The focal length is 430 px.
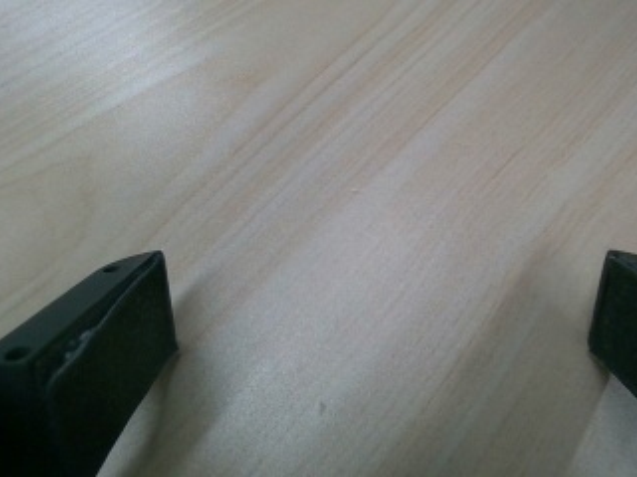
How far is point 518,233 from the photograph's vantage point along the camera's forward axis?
0.363 ft

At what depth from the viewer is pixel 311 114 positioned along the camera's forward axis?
0.130m

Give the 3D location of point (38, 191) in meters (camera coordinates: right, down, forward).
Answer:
(-0.077, -0.013, 0.121)

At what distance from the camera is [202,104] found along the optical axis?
133mm

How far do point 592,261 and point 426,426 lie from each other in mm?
60

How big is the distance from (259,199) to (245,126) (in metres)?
0.026

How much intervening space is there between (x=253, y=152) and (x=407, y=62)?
58 millimetres

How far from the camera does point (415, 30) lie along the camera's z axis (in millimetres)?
144

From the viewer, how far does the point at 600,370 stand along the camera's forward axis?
0.096m

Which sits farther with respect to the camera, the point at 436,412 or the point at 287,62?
the point at 287,62

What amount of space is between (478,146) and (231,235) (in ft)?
0.243

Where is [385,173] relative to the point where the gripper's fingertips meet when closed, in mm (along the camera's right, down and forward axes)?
(4, -26, 7)

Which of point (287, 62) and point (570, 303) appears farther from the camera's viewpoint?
point (287, 62)

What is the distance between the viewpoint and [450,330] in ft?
0.331

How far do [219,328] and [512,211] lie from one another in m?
0.081

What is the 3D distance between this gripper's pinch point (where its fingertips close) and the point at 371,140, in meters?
0.038

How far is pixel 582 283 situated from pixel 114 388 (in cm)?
10.4

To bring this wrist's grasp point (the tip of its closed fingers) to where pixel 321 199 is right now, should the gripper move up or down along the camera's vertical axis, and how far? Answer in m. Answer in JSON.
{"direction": "up", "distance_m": 0.018}

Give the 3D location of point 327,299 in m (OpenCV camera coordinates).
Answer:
(0.002, 0.015, 0.105)

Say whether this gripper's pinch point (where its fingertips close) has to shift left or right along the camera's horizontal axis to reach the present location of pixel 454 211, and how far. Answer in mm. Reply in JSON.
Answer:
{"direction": "right", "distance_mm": 22}

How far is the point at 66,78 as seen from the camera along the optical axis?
0.140 meters

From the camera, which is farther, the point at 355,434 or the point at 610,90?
the point at 610,90

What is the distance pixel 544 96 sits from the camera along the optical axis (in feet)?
0.426

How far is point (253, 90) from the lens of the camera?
0.442ft

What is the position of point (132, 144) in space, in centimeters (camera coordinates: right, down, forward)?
(-5.4, -2.7, 12.7)
